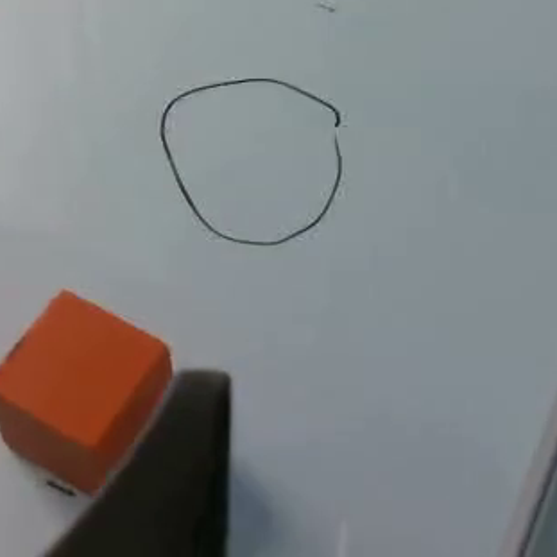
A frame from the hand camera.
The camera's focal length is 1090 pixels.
Prompt: depth from camera for the circle seen at x=249, y=160
Measure in centimeters.
Response: Close to 52.9 cm.

Prompt: Any idea how wide the circle seen at x=249, y=160 is in centimeters?
Response: Approximately 8.4 cm.

Prompt: Report the depth value at the orange cube seen at x=76, y=380. Measure in centimeters.
Response: About 39.3 cm.

